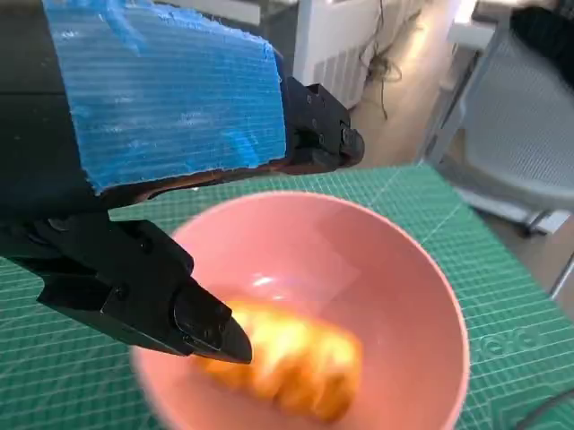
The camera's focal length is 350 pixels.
Input: How far away does the bowl located at (395, 286) sit from the point where this was shot, in millimeters? No need to be exact. Number only.
Output: 277
Input: Is point (290, 244) set back farther from the camera than point (397, 219)? Answer yes or no.
Output: No
Input: At what distance from the camera does point (473, 97) appear, in millimeters? No need to be exact. Number only.
Output: 976
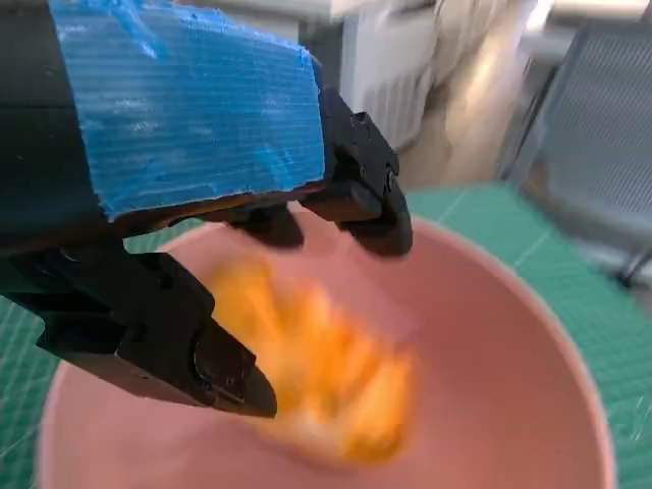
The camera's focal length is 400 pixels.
Input: How far away does point (572, 19) sit from the point where this was shot, in millimeters? No need to be exact. Number only.
Output: 820
Input: Is point (416, 325) set back farther from the camera than point (629, 230)? Answer yes or no.
Output: No
Input: At what distance from the camera does point (421, 233) appear, in millimeters? No need to be exact. Number only.
Output: 226
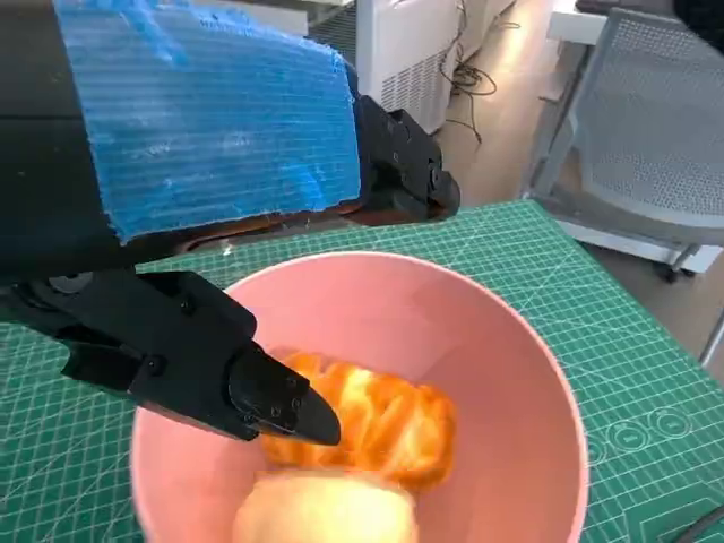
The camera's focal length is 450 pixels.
Input: How far away does the pink bowl located at (498, 375) sit from the point where this was shot, in millimeters? No need to be exact. Number only.
Output: 251
Input: Is point (578, 67) set back farther from the camera than point (626, 455)? Answer yes or no.
Output: Yes
Input: At what distance from the camera does point (424, 325) appear, in millimeters? No need to be exact. Number only.
Output: 286
